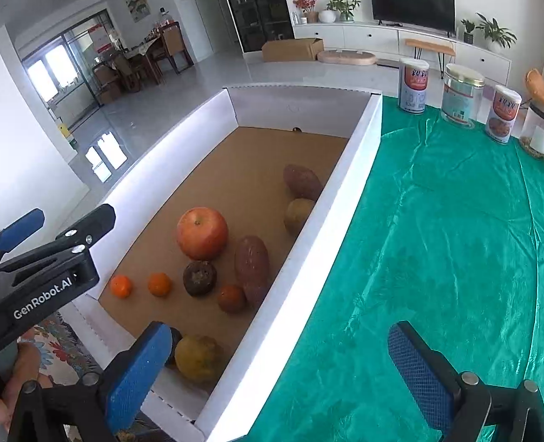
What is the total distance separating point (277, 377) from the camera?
0.22 meters

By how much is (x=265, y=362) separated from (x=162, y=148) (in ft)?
1.18

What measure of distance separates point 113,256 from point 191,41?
4344mm

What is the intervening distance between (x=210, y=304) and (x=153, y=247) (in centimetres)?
14.8

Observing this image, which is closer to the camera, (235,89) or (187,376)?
(187,376)

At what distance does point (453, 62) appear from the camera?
168.0 centimetres

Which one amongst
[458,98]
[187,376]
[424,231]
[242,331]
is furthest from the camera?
[458,98]

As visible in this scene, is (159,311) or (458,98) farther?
(458,98)

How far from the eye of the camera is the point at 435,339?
0.675ft

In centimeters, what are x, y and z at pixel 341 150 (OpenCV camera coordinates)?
(11.6, -12.3, 41.6)

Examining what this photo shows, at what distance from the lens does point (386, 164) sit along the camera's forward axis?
38.1 centimetres

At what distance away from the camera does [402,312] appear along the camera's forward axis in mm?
235

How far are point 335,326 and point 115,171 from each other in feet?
7.30

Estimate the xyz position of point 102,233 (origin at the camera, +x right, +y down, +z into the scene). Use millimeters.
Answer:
(-104, 5, 132)

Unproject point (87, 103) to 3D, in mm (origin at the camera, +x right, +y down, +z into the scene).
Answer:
(-3568, -2415, 3646)

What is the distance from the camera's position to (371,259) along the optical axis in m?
0.28

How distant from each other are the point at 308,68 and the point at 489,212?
2.49 metres

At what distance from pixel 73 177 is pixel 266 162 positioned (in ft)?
6.43

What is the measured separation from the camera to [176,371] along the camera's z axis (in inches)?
9.52

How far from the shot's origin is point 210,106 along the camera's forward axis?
0.45m

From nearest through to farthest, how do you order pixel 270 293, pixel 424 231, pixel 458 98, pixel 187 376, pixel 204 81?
1. pixel 270 293
2. pixel 187 376
3. pixel 424 231
4. pixel 458 98
5. pixel 204 81

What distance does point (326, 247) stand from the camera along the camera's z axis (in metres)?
0.24

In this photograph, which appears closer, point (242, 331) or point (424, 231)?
point (242, 331)
